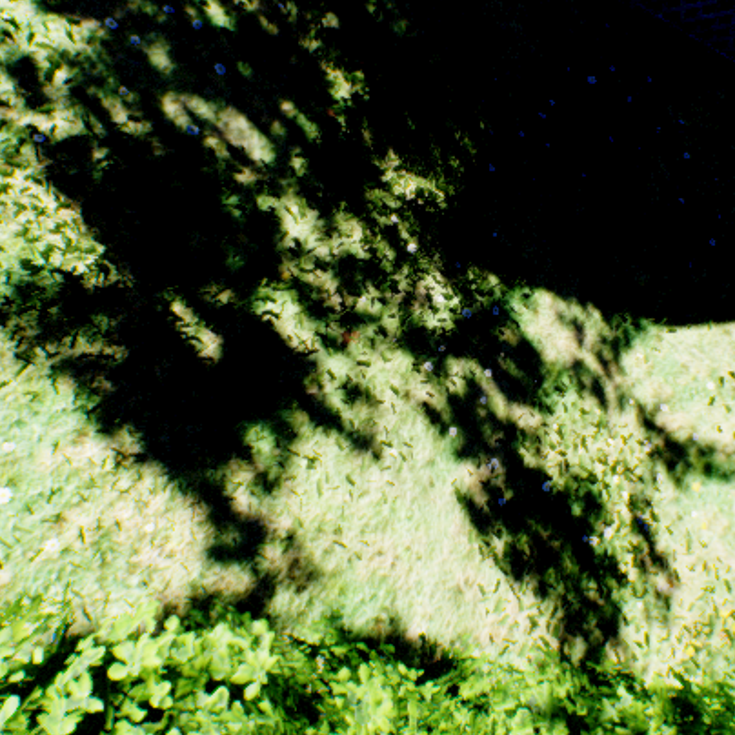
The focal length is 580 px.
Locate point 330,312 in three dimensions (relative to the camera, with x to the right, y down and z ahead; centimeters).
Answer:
(-25, -43, 439)

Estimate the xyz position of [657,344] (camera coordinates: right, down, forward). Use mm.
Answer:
(2915, -226, 5489)

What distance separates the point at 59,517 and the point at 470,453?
2.65 m

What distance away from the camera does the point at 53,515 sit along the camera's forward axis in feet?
11.8

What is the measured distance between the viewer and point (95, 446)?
147 inches

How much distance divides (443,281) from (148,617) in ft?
10.9

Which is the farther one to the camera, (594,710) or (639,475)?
(639,475)

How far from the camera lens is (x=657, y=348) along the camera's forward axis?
215 inches

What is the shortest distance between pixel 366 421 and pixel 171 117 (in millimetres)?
2617

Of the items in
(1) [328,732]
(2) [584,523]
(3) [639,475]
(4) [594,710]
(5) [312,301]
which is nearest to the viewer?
(1) [328,732]

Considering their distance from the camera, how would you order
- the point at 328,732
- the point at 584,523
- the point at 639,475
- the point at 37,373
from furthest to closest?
the point at 639,475 > the point at 584,523 > the point at 37,373 > the point at 328,732

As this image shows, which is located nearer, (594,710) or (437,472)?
(594,710)

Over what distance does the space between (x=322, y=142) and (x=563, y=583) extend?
156 inches

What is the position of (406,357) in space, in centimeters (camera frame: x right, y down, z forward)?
(33, -9, 453)

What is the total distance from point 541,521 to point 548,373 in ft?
3.99

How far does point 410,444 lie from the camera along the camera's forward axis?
4.34m

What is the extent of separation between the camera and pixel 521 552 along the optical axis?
14.8 feet

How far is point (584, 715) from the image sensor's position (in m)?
2.67

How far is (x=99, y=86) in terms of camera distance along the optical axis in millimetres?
4154

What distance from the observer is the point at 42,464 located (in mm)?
3631

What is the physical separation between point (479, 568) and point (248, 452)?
1874 millimetres

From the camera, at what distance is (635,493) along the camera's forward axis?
496 centimetres

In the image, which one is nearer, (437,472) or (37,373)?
(37,373)
